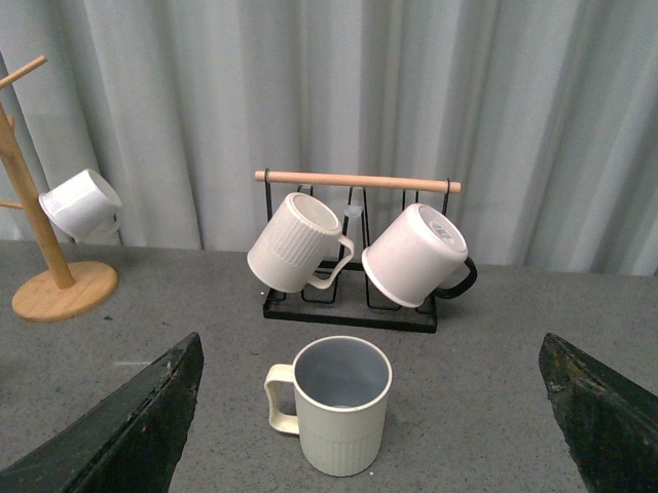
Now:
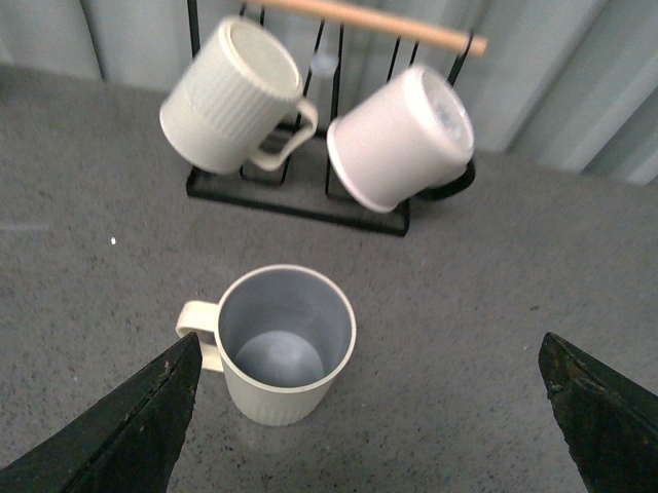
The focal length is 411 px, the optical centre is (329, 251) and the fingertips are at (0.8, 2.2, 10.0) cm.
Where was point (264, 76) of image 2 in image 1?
[315, 222]
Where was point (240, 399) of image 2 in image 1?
[309, 440]
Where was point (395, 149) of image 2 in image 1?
[409, 256]
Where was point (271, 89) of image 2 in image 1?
[321, 229]
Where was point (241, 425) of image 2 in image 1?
[313, 477]
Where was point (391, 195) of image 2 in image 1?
[414, 293]
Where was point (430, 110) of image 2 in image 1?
[428, 227]
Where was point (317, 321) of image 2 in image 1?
[366, 385]
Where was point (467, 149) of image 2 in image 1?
[462, 250]
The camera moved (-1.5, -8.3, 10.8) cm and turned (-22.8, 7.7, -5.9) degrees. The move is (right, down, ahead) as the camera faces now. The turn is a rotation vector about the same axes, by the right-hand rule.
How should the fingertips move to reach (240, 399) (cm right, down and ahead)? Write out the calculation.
In image 1: (309, 440)
Lens distortion: small
Without the rotation = (309, 440) rotated by (22.8, -7.7, 5.9) degrees = (247, 261)
Disparity in y = 261 - 399 = -138 px
Pixels from centre = 261 - 251 = 10 px
Depth = (focal length · move down - pixels from centre · move ahead) / disparity = (411 · (-8.3) - 10 · 10.8) / (-138) = (-3411.3 - 108) / (-138) = -3519.3 / (-138) = 25.5 cm
Right of the camera = (x - centre x) · depth / focal length = (240 - 329) · 25.5 / 411 = -5.5 cm
Down from the camera = (y - centre y) · depth / focal length = (399 - 251) · 25.5 / 411 = 9.2 cm
Offset = (right, down, depth) - fingertips = (-5.5, 9.2, 25.5) - (0.8, 2.2, 10.0) = (-6.3, 7.0, 15.5) cm
If I closed now, would that point be between the fingertips? no
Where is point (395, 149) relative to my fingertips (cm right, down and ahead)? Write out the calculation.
In image 1: (409, 256)
Lens distortion: small
Without the rotation = (409, 256) rotated by (22.8, -7.7, 5.9) degrees = (364, 92)
Disparity in y = 92 - 149 = -57 px
Pixels from centre = 92 - 251 = -159 px
Depth = (focal length · move down - pixels from centre · move ahead) / disparity = (411 · (-8.3) - (-159) · 10.8) / (-57) = (-3411.3 - (-1717.2)) / (-57) = -1694.1 / (-57) = 29.7 cm
Right of the camera = (x - centre x) · depth / focal length = (395 - 329) · 29.7 / 411 = 4.8 cm
Down from the camera = (y - centre y) · depth / focal length = (149 - 251) · 29.7 / 411 = -7.4 cm
Offset = (right, down, depth) - fingertips = (4.8, -7.4, 29.7) - (0.8, 2.2, 10.0) = (4.0, -9.6, 19.7) cm
If I closed now, would that point be between the fingertips? no
